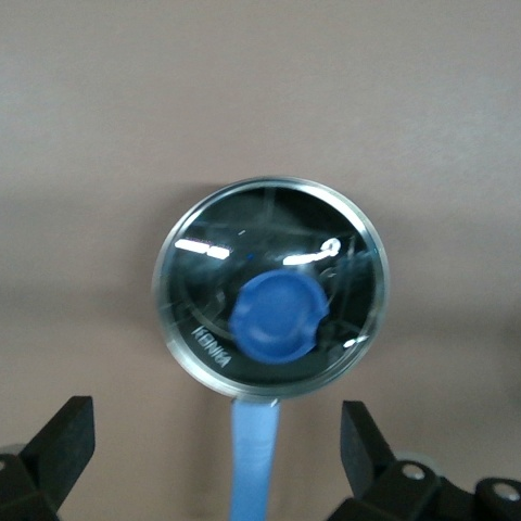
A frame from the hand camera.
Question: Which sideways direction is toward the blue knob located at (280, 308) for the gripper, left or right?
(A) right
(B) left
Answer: A

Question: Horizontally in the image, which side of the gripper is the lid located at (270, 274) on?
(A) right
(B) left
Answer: A

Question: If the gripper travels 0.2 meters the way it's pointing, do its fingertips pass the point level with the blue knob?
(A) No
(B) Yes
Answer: B

